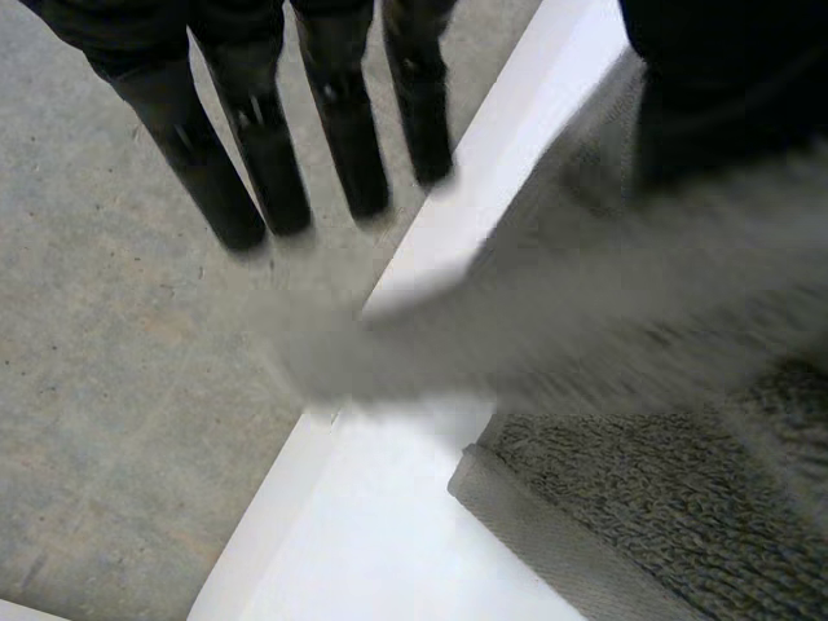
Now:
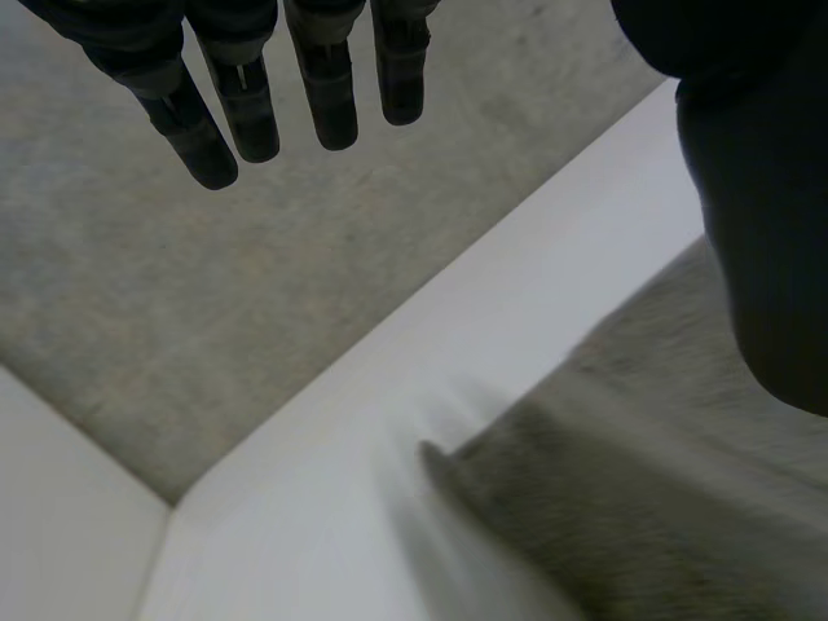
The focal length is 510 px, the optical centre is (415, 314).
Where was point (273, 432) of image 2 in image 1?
[258, 516]
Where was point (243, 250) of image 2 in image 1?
[151, 319]
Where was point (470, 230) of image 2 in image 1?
[403, 208]
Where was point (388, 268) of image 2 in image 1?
[327, 281]
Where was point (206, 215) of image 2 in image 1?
[91, 294]
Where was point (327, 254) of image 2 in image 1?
[252, 289]
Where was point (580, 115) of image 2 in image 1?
[477, 44]
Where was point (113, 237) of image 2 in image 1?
out of view
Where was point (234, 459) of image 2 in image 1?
[226, 564]
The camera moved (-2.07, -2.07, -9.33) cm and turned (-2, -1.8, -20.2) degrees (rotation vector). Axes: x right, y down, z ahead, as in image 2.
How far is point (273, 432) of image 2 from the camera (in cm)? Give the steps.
Match in image 1: (258, 516)
Lens distortion: small
With the camera's turn undone = (258, 516) rotated by (2, 1.8, 20.2) degrees = (221, 432)
Disparity in x = 221 − 273 = -52 px
Pixels from centre = 221 − 415 = -194 px
Depth = (focal length × move right − pixels from centre × move ahead) ÷ disparity = (510 × (-2.07) − (-194) × (-9.33)) ÷ (-52) = (-1055.7 − 1810.02) ÷ (-52) = -2865.72 ÷ (-52) = 55.1 cm
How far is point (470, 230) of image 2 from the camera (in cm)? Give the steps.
Match in image 1: (403, 208)
Lens distortion: small
With the camera's turn undone = (403, 208) rotated by (2, 1.8, 20.2) degrees = (459, 195)
Disparity in y = 195 − 230 = -35 px
Pixels from centre = 195 − 314 = -119 px
Depth = (focal length × move down − pixels from centre × move ahead) ÷ disparity = (510 × (-2.07) − (-119) × (-9.33)) ÷ (-35) = (-1055.7 − 1110.27) ÷ (-35) = -2165.97 ÷ (-35) = 61.9 cm
